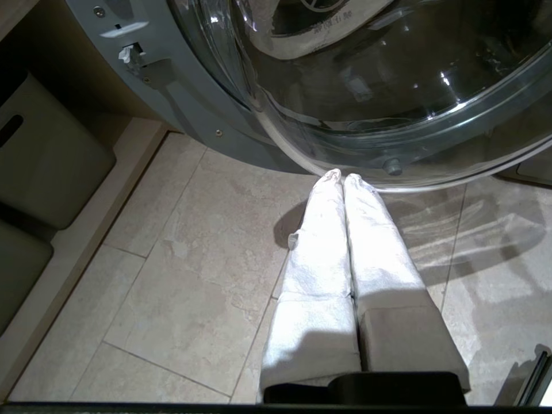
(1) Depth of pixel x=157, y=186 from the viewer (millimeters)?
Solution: 1013
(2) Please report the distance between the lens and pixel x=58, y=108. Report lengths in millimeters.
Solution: 877
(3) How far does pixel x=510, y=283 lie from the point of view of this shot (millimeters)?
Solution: 680
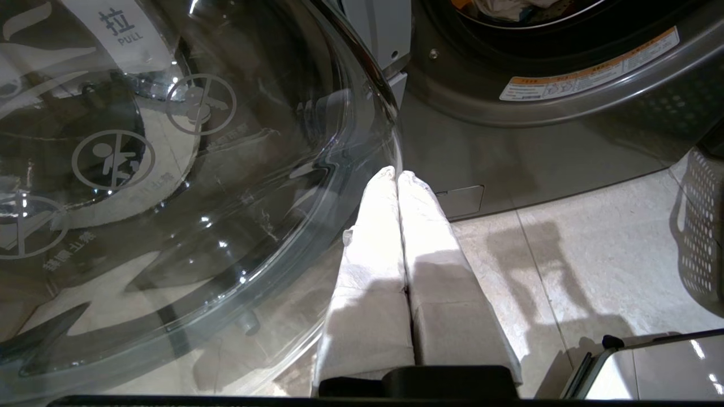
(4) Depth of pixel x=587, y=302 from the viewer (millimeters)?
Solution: 680
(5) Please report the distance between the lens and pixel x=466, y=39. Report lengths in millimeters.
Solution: 458
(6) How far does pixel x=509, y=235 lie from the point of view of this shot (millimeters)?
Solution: 756
